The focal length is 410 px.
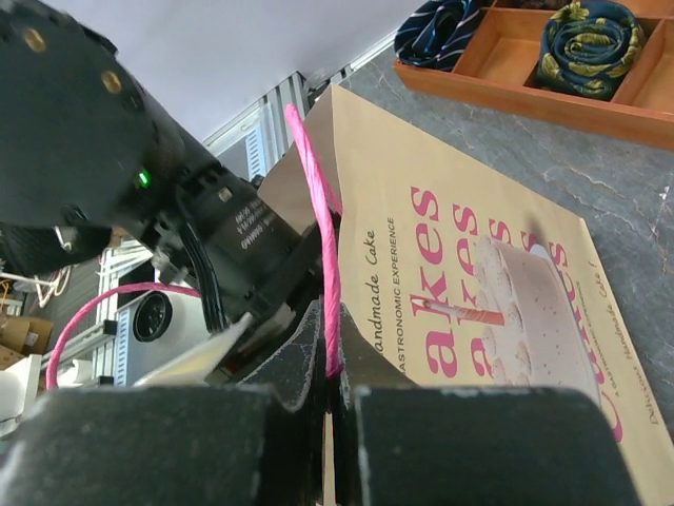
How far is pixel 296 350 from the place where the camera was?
9.8 cm

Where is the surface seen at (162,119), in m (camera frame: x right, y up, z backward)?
(-0.059, 0.046, -0.140)

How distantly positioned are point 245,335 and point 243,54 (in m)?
0.62

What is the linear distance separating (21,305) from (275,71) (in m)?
3.39

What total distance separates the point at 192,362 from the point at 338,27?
641 mm

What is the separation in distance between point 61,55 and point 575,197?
0.42m

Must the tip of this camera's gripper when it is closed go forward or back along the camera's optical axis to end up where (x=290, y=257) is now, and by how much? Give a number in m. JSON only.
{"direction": "forward", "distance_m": 0.036}

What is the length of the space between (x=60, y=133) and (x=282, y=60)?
0.65m

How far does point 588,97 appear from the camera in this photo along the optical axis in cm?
37.0

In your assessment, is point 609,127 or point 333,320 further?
point 609,127

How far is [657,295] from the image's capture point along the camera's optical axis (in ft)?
1.10

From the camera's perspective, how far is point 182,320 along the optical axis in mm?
683

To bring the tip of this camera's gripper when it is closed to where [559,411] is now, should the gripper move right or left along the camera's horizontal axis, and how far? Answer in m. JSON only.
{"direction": "right", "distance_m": 0.020}

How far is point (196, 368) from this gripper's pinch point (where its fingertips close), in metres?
0.05

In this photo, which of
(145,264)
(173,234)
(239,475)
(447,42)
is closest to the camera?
(239,475)

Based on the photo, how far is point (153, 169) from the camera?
0.447ft

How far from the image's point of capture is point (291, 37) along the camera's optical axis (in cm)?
65.3

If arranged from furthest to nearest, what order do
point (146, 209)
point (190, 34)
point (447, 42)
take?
point (190, 34), point (447, 42), point (146, 209)

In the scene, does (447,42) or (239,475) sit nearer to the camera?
(239,475)

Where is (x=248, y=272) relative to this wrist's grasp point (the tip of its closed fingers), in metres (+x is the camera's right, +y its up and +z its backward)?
(-0.037, 0.012, -0.035)

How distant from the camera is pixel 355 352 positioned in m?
0.10

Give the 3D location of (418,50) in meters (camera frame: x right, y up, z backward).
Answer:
(0.101, 0.245, -0.492)

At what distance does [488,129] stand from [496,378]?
0.35 m

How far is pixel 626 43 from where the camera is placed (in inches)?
13.76

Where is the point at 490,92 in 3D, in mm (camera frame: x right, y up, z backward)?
(167, 174, -439)

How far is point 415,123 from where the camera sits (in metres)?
0.53
